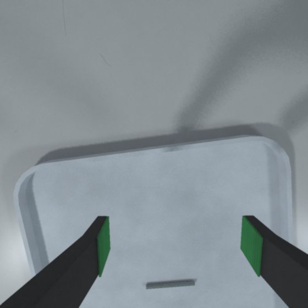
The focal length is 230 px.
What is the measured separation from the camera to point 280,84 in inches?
7.34

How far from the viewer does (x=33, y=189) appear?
193 millimetres

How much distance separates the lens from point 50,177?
0.192 m

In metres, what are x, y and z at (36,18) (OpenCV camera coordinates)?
(-0.089, -0.103, 0.174)

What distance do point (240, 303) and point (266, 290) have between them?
0.027 metres

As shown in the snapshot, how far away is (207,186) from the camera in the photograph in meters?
0.196

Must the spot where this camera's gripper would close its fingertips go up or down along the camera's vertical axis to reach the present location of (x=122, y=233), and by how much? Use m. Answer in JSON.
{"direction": "down", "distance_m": 0.027}

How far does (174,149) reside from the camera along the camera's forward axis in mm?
179

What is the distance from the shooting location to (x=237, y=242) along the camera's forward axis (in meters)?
0.206

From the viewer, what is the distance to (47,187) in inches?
7.62

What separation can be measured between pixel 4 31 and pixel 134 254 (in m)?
0.209

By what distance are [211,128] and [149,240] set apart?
0.363 ft

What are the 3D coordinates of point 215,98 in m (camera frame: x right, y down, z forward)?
(0.050, -0.045, 0.187)

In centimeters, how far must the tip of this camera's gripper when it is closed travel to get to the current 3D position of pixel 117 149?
9.2

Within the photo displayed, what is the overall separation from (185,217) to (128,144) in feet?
0.261

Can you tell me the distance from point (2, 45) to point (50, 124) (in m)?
0.068

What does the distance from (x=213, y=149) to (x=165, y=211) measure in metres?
0.067

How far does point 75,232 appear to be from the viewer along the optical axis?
0.201m

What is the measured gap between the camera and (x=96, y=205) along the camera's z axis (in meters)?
0.197

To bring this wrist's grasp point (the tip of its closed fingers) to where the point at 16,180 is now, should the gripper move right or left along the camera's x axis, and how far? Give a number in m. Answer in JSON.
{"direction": "left", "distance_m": 0.128}

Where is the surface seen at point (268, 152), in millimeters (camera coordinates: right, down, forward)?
(95, -2, 192)

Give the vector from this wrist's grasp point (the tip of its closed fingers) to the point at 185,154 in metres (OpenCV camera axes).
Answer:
(0.014, -0.042, 0.067)
